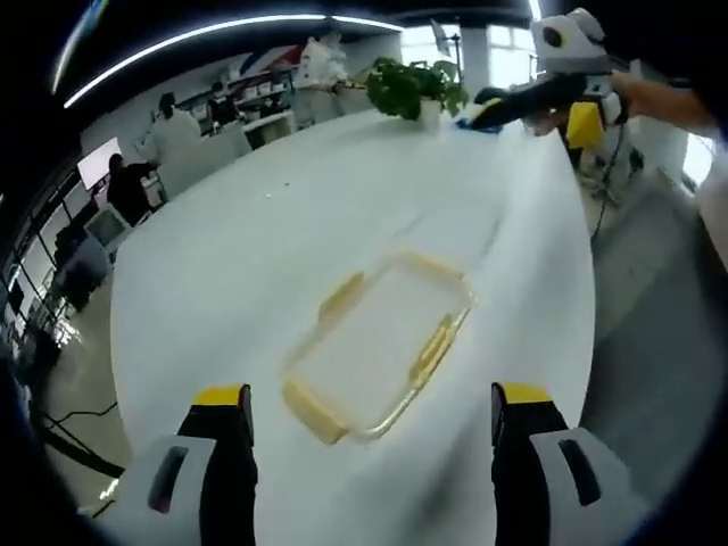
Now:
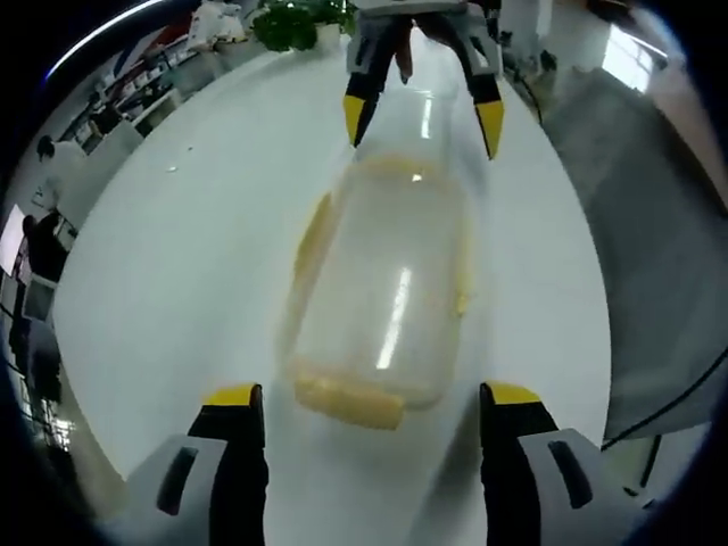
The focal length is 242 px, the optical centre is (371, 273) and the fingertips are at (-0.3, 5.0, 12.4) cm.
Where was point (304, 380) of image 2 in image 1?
[290, 383]
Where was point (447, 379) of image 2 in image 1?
[385, 425]
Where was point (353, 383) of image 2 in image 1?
[320, 400]
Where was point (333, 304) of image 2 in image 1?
[334, 348]
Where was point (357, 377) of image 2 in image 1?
[325, 397]
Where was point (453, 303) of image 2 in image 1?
[416, 372]
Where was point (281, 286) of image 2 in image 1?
[304, 323]
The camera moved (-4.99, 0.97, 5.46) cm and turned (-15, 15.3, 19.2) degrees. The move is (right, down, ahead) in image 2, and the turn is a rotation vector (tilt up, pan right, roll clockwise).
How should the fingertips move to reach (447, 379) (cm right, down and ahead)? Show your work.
Same point in image 1: (385, 425)
Lens distortion: noticeable, but triangulation still works here
Without the rotation = (385, 425) rotated by (15, -15.3, -19.2) degrees = (357, 347)
Disparity in x = 357 − 447 = -90 px
Pixels from centre = 357 − 371 = -14 px
Depth = (focal length × move right − pixels from centre × move ahead) ÷ disparity = (242 × (-4.99) − (-14) × 5.46) ÷ (-90) = (-1207.58 − (-76.44)) ÷ (-90) = -1131.14 ÷ (-90) = 12.6 cm
Right of the camera ≈ 4.4 cm
Down from the camera ≈ 6.1 cm
Offset = (right, down, depth) − fingertips = (4.4, 6.1, 12.6) − (-0.3, 5.0, 12.4) = (4.7, 1.1, 0.2) cm
Between the fingers? maybe
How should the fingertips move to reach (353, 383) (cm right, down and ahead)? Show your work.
Same point in image 1: (320, 400)
Lens distortion: noticeable, but triangulation still works here
Without the rotation = (320, 400) rotated by (15, -15.3, -19.2) degrees = (292, 353)
Disparity in x = 292 − 353 = -61 px
Pixels from centre = 292 − 371 = -79 px
Depth = (focal length × move right − pixels from centre × move ahead) ÷ disparity = (242 × (-4.99) − (-79) × 5.46) ÷ (-61) = (-1207.58 − (-431.34)) ÷ (-61) = -776.24 ÷ (-61) = 12.7 cm
Right of the camera ≈ -1.0 cm
Down from the camera ≈ 6.3 cm
Offset = (right, down, depth) − fingertips = (-1.0, 6.3, 12.7) − (-0.3, 5.0, 12.4) = (-0.7, 1.3, 0.3) cm
Between the fingers? maybe
